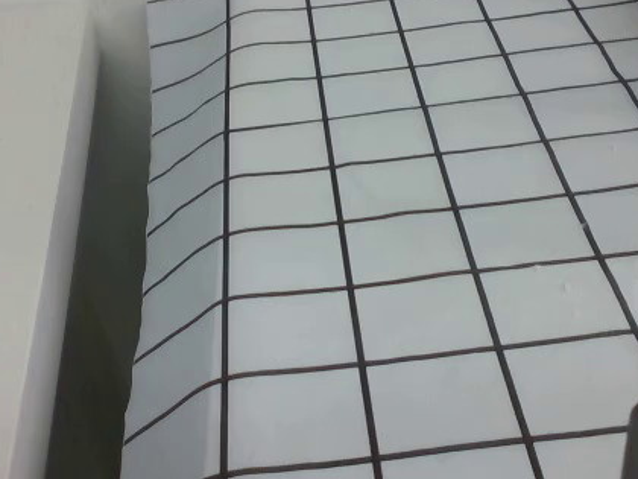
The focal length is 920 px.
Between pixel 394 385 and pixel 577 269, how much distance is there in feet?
0.314

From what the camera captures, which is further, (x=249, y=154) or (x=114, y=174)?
(x=114, y=174)

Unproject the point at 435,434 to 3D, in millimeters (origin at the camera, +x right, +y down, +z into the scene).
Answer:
(41, 68, 323)

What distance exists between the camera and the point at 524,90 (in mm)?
485

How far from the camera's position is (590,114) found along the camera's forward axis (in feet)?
1.512

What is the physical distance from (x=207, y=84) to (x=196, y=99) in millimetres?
15

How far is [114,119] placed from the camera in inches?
26.49

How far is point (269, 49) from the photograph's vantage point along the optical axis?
0.549 m

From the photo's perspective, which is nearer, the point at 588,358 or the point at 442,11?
the point at 588,358

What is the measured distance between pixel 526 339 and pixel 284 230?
123 millimetres

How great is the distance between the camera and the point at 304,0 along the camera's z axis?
59.4cm

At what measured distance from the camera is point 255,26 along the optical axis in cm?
57.3

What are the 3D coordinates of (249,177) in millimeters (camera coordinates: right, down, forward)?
(-34, -31, 453)

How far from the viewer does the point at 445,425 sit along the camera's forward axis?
32.5 centimetres

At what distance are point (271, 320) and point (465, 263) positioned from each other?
0.280 ft

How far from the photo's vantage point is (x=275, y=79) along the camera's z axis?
1.709 ft

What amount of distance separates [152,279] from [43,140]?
0.447ft

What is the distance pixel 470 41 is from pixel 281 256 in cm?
20.4

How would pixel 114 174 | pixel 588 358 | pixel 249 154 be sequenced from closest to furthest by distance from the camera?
1. pixel 588 358
2. pixel 249 154
3. pixel 114 174

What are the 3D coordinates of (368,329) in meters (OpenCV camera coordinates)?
(0.020, 0.036, 0.365)

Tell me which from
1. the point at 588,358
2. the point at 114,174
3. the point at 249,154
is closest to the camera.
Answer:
the point at 588,358

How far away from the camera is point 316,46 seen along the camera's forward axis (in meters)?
0.547
